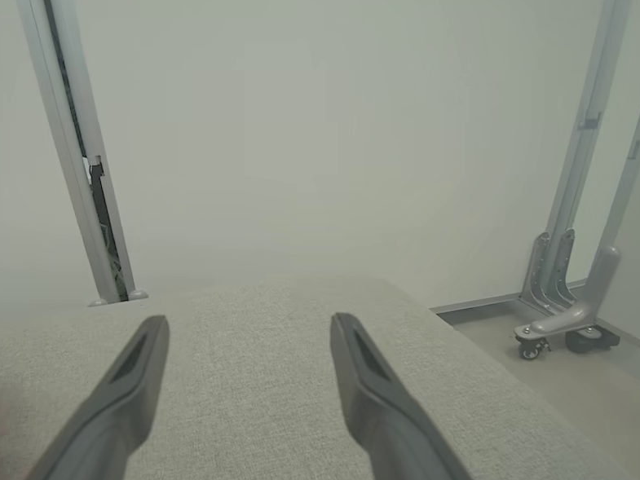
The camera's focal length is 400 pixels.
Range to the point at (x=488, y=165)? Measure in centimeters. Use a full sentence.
Looking through the camera, the point at (x=488, y=165) is about 94.1 cm away.

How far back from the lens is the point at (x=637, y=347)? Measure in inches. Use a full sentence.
The z-distance from the camera to the point at (x=637, y=347) is 34.9 in.

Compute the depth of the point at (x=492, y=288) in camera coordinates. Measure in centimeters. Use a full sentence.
Relative to the camera, the point at (x=492, y=288) sits at a depth of 107.8 cm.

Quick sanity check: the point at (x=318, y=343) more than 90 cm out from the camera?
no

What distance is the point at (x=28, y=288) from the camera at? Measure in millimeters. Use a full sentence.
The point at (x=28, y=288) sits 653 mm from the camera.

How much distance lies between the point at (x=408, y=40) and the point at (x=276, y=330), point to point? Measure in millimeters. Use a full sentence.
In the real scene, the point at (x=408, y=40) and the point at (x=276, y=330) are separated by 616 mm, point to point.

